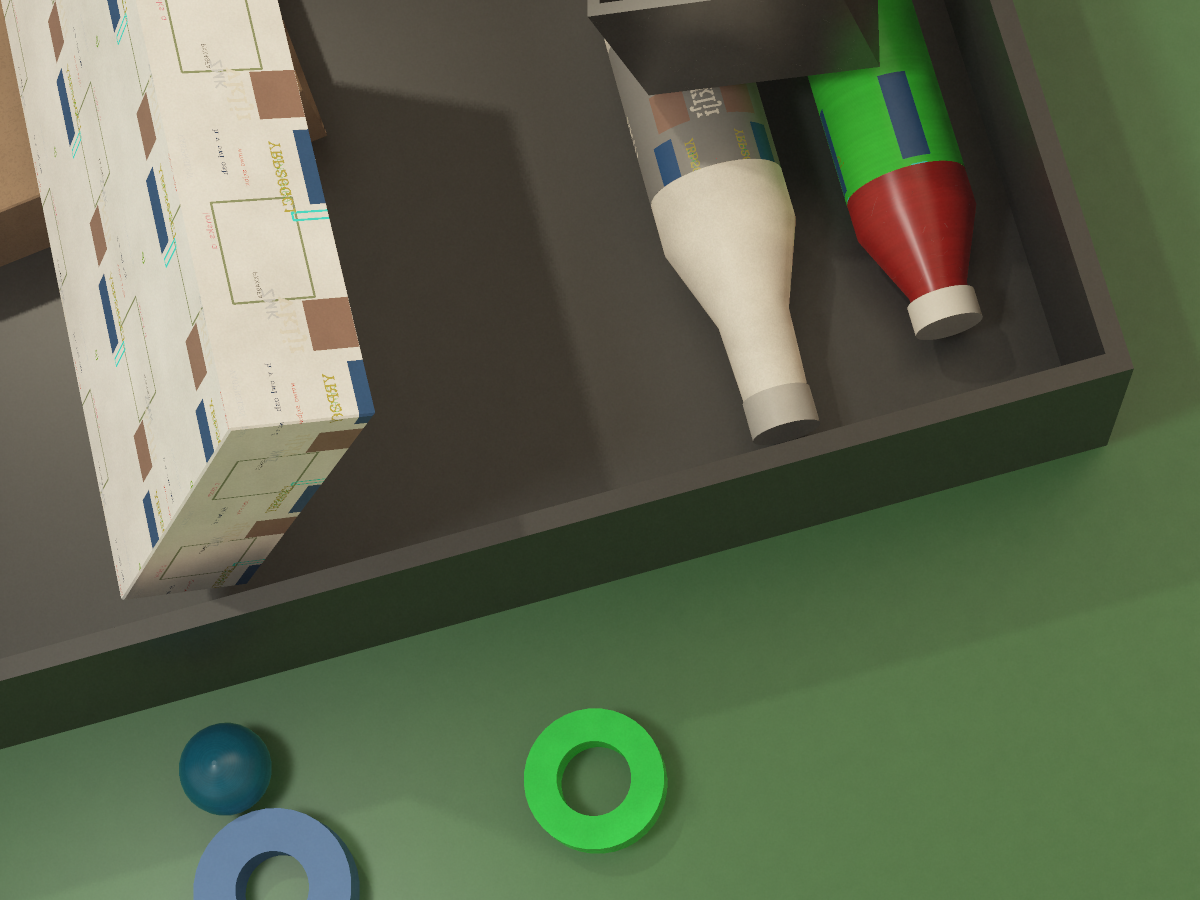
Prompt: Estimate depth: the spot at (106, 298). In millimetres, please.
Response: 1033mm

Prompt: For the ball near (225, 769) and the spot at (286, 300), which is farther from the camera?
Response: The ball near (225, 769)

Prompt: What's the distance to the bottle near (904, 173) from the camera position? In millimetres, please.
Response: 1110mm

